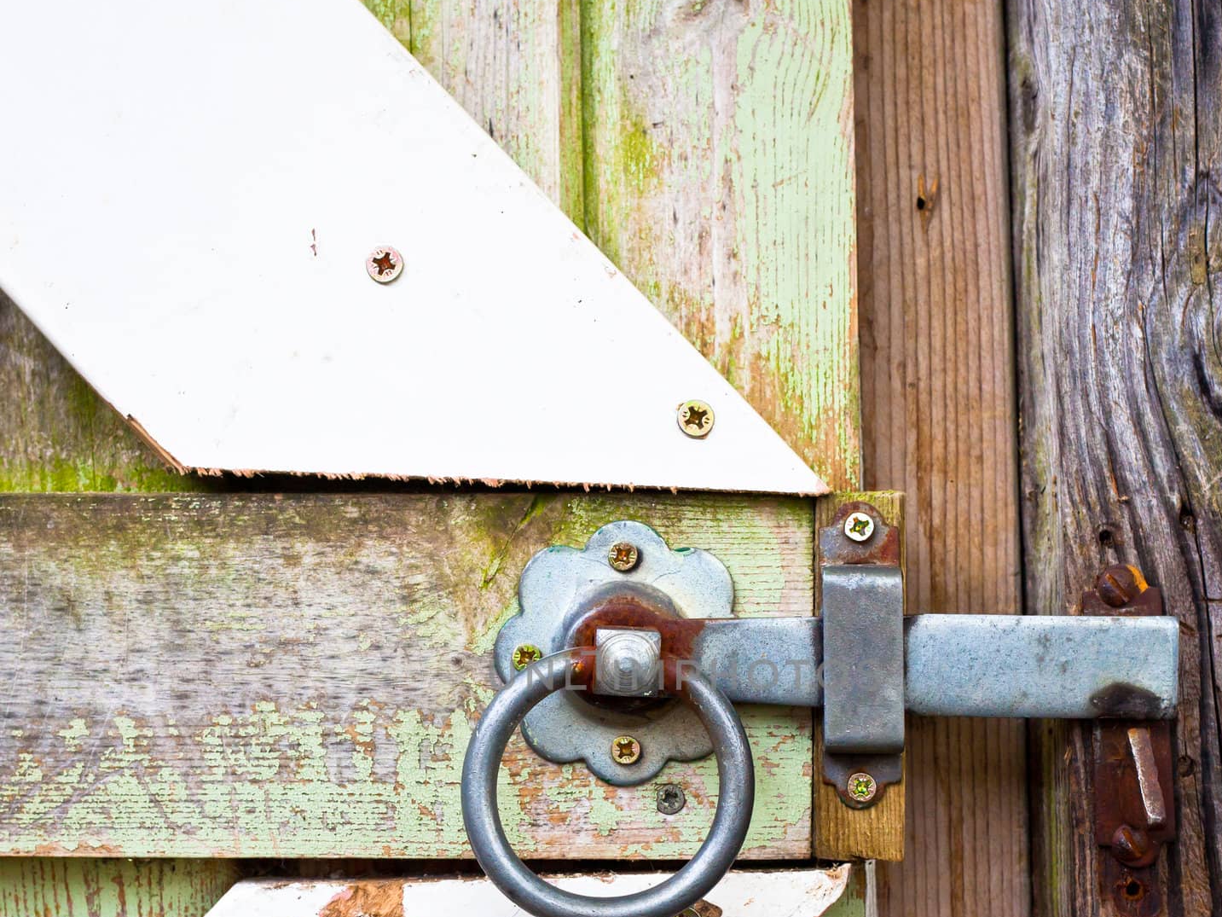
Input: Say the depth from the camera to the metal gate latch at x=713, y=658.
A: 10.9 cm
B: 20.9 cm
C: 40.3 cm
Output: C: 40.3 cm
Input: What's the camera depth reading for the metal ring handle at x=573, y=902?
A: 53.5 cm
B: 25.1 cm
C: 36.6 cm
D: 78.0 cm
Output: C: 36.6 cm
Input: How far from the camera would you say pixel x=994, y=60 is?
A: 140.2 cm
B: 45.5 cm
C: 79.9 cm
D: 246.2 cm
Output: B: 45.5 cm
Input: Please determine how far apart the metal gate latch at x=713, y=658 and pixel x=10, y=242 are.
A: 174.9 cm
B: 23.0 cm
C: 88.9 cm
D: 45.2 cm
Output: B: 23.0 cm
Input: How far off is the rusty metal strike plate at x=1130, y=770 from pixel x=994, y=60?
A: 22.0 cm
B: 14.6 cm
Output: A: 22.0 cm
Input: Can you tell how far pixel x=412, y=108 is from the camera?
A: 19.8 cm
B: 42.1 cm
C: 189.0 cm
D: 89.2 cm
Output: B: 42.1 cm
